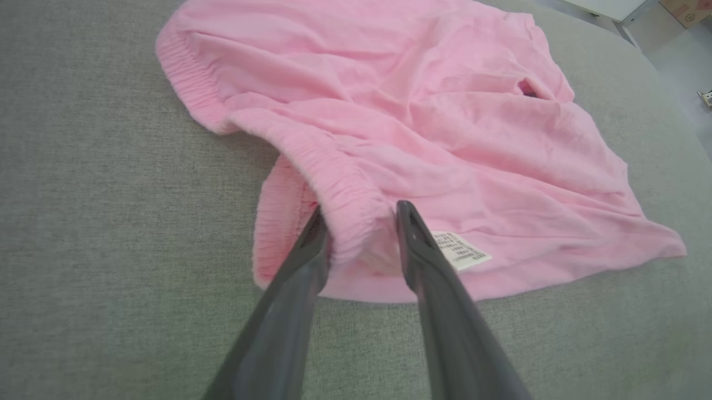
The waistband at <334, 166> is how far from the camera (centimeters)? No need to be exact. 11 cm
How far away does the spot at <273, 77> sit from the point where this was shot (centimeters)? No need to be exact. 15 cm
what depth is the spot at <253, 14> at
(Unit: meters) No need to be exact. 0.15 m
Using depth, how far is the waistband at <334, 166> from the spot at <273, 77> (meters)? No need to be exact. 0.08 m
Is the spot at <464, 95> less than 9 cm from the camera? no
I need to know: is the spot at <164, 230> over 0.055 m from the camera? yes
